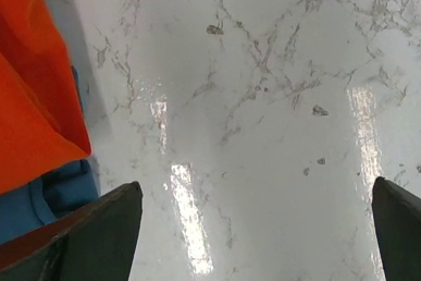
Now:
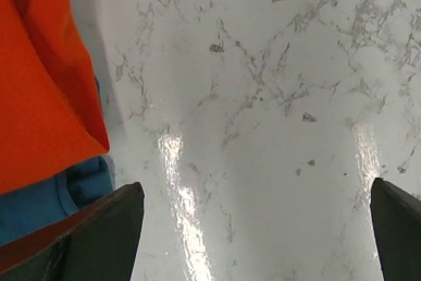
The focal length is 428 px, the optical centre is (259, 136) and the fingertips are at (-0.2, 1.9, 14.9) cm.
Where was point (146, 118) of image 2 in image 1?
[133, 111]
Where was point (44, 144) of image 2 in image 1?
[11, 150]
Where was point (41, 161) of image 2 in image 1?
[10, 169]
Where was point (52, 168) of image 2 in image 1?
[23, 176]
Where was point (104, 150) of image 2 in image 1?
[84, 153]
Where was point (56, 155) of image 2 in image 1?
[26, 161]
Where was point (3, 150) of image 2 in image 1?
out of view
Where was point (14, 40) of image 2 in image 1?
out of view
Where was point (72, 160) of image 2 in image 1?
[46, 167]
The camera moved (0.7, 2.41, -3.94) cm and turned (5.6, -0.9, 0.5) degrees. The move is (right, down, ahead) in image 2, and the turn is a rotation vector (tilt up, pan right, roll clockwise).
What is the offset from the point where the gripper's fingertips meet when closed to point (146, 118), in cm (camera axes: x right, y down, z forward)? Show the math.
Match in image 1: (133, 111)
Lens distortion: small
Corrected for the turn = (133, 111) rotated by (-5.6, 0.9, -0.5) degrees = (140, 154)
Parallax in y = 154 − 118 = 36 px
Pixels from centre = 154 − 136 = 18 px
Depth = (focal length × move down − pixels from centre × move ahead) / parallax = (428 × 2.41 − 18 × (-3.94)) / 36 = (1031.48 − (-70.92)) / 36 = 1102.4 / 36 = 30.6 cm
Right of the camera = (x − centre x) × depth / focal length = (146 − 259) × 30.6 / 428 = -8.1 cm
Down from the camera = (y − centre y) × depth / focal length = (118 − 136) × 30.6 / 428 = -1.3 cm
From the fingertips = (right, down, depth) − fingertips = (-8.1, -1.3, 30.6) − (-0.2, 1.9, 14.9) = (-7.9, -3.2, 15.7) cm
Would closing now pinch that exact spot? no
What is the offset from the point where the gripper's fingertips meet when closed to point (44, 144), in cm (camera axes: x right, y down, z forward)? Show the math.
Match in image 1: (11, 150)
Lens distortion: small
Corrected for the turn = (11, 150) rotated by (-5.6, 0.9, -0.5) degrees = (18, 194)
Parallax in y = 194 − 144 = 50 px
Pixels from centre = 194 − 136 = 58 px
Depth = (focal length × move down − pixels from centre × move ahead) / parallax = (428 × 2.41 − 58 × (-3.94)) / 50 = (1031.48 − (-228.52)) / 50 = 1260 / 50 = 25.2 cm
Right of the camera = (x − centre x) × depth / focal length = (44 − 259) × 25.2 / 428 = -12.7 cm
Down from the camera = (y − centre y) × depth / focal length = (144 − 136) × 25.2 / 428 = 0.5 cm
From the fingertips = (right, down, depth) − fingertips = (-12.7, 0.5, 25.2) − (-0.2, 1.9, 14.9) = (-12.5, -1.4, 10.3) cm
Would closing now pinch that exact spot? no
